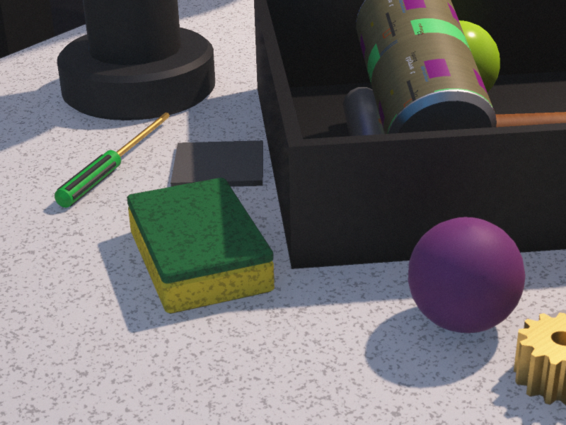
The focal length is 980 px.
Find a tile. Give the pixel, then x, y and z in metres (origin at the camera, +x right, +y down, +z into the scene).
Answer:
(219, 163), at (-0.042, -0.033, 0.647)

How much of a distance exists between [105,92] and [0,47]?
157.0 centimetres

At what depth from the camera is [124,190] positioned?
2.053 feet

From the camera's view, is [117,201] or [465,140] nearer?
[465,140]

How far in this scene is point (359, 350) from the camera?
47.7cm

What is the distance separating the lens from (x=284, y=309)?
0.509 metres

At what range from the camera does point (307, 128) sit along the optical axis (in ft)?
2.277

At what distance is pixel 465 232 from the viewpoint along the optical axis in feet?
1.520

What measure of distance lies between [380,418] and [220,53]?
47.1 cm

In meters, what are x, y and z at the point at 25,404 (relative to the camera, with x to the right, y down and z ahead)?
(-0.118, 0.088, 0.449)

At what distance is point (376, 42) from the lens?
24.30 inches

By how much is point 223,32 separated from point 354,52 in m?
0.176

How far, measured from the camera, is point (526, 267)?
0.538m

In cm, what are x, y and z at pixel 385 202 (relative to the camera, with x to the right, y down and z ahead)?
(5.5, -0.5, 52.7)

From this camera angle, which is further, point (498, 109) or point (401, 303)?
point (498, 109)

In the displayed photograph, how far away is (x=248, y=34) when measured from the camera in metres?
0.877

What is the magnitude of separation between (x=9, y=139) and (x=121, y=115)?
81mm

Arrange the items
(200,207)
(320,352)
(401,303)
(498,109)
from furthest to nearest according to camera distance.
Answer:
(498,109) → (200,207) → (401,303) → (320,352)

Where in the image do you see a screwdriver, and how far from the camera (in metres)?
(98, 170), 0.628 metres
